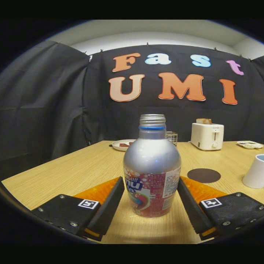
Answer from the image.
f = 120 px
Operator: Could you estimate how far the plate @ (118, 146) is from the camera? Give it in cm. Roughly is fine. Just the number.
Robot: 56
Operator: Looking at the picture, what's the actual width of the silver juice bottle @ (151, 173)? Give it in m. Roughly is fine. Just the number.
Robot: 0.06
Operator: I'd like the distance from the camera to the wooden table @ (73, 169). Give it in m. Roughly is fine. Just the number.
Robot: 0.34
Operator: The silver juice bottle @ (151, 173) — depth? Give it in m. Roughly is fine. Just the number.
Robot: 0.12
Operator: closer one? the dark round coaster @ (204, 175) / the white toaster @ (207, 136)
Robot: dark round coaster
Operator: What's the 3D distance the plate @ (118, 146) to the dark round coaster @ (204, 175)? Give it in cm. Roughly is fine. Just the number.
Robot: 41
